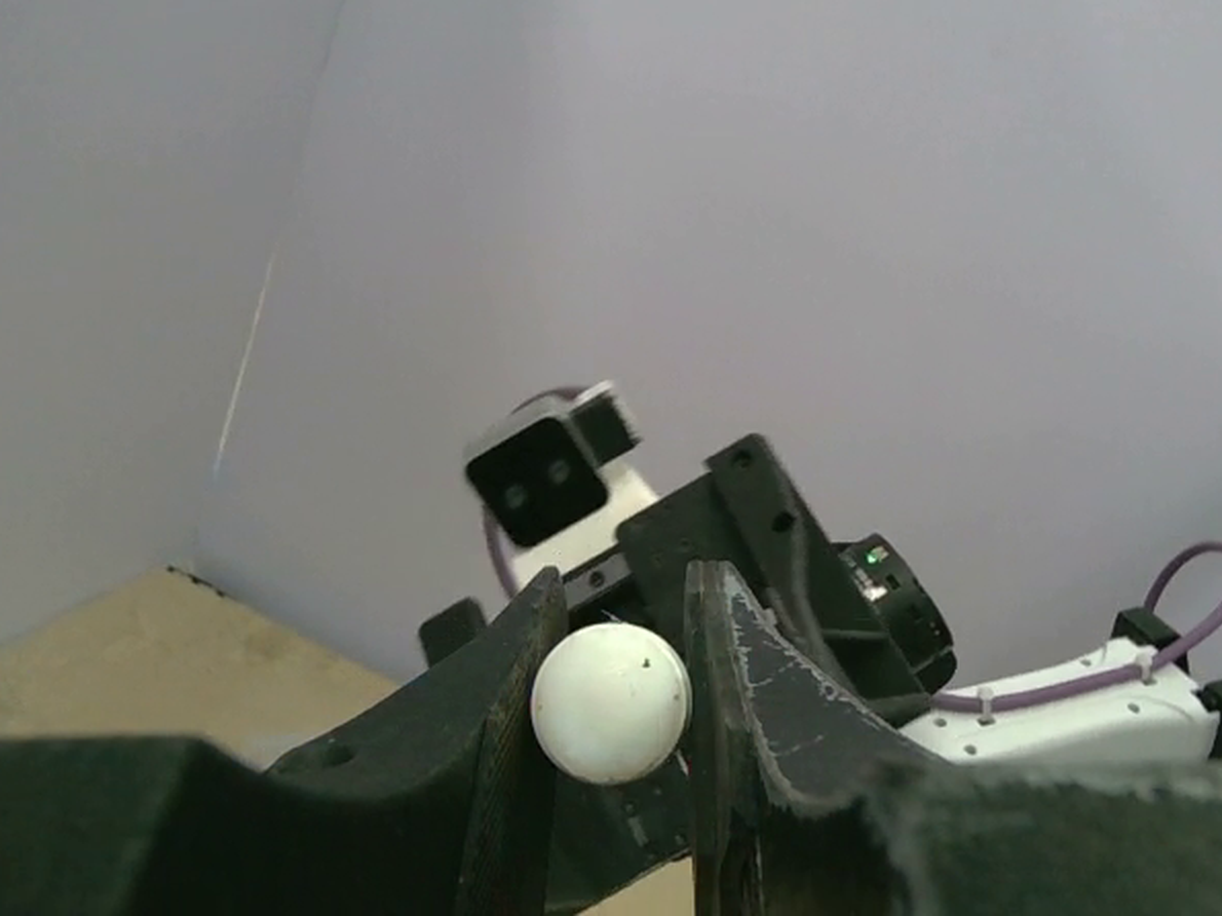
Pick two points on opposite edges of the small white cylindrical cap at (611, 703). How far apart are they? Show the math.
Real span ≈ 2.0 cm
Endpoints: (611, 623), (611, 783)
Apparent span = 783 − 623 = 160 px
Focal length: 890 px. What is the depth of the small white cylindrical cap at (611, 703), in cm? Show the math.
Depth = focal length × real span / apparent span = 890 × 2.0 / 160 = 11.1 cm
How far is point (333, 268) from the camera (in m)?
0.84
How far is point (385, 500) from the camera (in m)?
0.88
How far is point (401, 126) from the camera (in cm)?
79.0
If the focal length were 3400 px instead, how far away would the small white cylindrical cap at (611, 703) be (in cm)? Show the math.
Depth = focal length × real span / apparent span = 3400 × 2.0 / 160 = 42.5 cm
